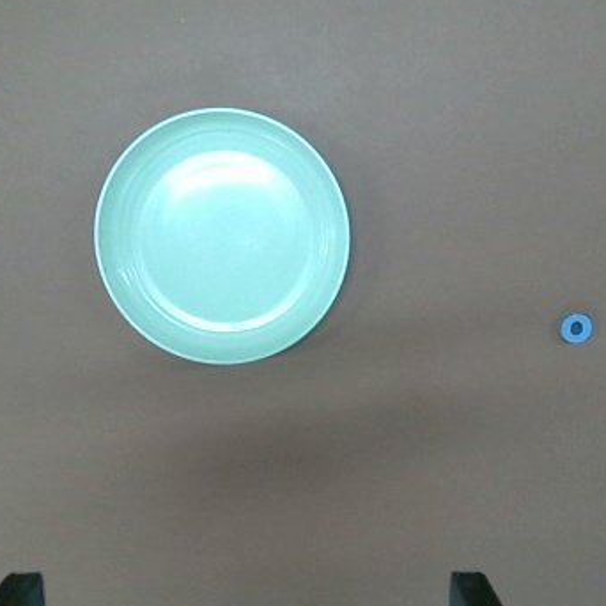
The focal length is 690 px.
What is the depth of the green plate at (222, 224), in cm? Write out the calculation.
Physical span ≈ 19.7 cm
Opposite edges: (109, 179), (337, 293)
Apparent span = √((337 − 109)² + (293 − 179)²) = 255 px
Distance from the camera = focal length × physical span ÷ apparent span = 690 × 19.7 ÷ 255 = 53.3 cm
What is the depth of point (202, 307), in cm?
55.6
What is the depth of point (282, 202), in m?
0.544
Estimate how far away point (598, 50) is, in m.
0.530
